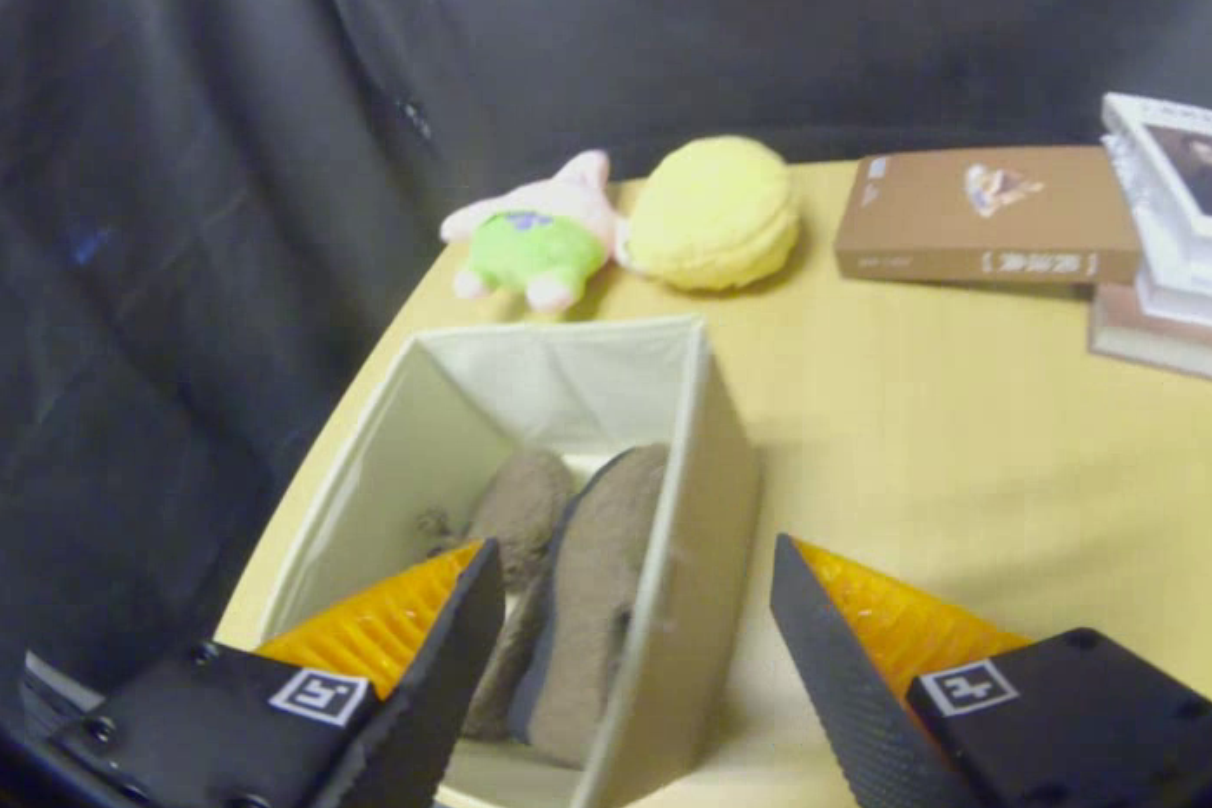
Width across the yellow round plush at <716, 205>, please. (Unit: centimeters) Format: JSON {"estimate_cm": 14.7}
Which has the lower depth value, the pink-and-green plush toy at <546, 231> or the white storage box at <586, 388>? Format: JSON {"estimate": "white storage box"}
